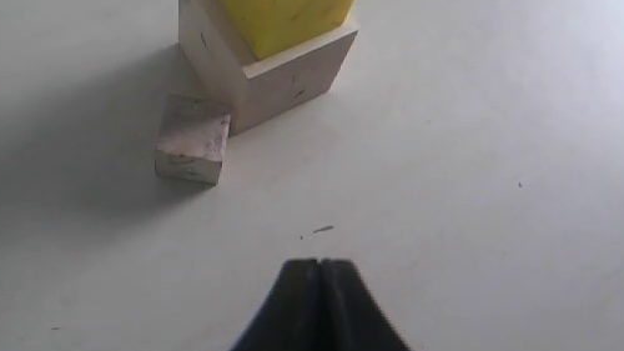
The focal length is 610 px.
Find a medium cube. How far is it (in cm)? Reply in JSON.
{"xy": [261, 89], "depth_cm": 36.3}
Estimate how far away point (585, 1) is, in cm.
52.6
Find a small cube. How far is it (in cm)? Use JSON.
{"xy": [194, 129], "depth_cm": 36.1}
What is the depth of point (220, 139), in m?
0.362
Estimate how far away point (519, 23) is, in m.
0.501
